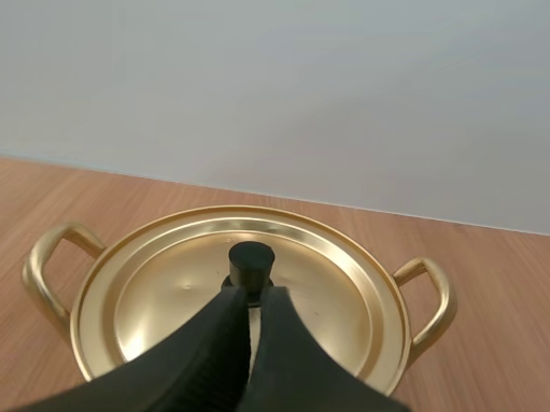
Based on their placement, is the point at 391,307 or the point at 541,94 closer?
the point at 391,307

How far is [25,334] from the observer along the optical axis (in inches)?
10.76

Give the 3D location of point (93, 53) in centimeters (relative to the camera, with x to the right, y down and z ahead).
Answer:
(-16.5, -13.9, 38.6)

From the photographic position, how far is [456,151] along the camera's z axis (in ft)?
1.331

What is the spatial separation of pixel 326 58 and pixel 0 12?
287 millimetres

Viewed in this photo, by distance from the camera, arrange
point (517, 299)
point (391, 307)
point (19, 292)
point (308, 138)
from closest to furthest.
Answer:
point (391, 307) < point (19, 292) < point (517, 299) < point (308, 138)

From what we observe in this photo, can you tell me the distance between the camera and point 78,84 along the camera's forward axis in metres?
0.404

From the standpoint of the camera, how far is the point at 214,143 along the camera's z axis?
1.394ft

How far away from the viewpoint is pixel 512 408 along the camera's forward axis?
10.27 inches

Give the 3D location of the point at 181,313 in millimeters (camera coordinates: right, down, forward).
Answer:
(-46, 53, 211)

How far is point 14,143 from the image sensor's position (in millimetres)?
446

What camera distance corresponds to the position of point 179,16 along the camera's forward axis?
362 millimetres

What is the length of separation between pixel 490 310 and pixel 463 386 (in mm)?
90

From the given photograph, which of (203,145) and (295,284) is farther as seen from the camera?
(203,145)

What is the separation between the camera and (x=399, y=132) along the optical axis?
401 mm

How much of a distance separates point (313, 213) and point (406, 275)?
7.67 inches

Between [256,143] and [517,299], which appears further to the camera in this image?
[256,143]

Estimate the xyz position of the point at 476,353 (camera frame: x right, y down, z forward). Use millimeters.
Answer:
(146, 108, 296)

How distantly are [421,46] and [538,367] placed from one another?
0.895ft

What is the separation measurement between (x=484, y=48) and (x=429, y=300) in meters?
0.224

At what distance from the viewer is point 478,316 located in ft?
1.079

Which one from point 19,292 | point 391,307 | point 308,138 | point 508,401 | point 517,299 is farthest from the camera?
point 308,138

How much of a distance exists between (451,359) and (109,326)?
227mm
